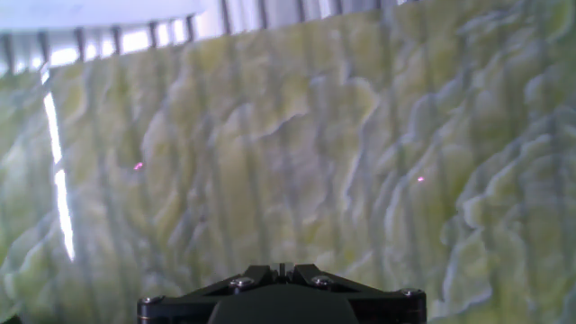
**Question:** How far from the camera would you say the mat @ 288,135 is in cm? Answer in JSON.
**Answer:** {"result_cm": 43.7}

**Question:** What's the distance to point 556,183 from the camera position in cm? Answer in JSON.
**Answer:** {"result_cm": 43.2}

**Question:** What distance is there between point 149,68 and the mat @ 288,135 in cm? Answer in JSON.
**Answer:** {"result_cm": 16.4}

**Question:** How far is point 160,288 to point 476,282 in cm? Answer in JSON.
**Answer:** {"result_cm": 34.5}

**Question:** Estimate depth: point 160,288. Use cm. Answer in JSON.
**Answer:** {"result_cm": 45.2}

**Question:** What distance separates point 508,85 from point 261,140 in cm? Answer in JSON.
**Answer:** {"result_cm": 26.5}

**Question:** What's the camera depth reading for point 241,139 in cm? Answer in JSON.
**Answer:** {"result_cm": 43.8}

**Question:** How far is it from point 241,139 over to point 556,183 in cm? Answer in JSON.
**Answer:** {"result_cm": 33.8}

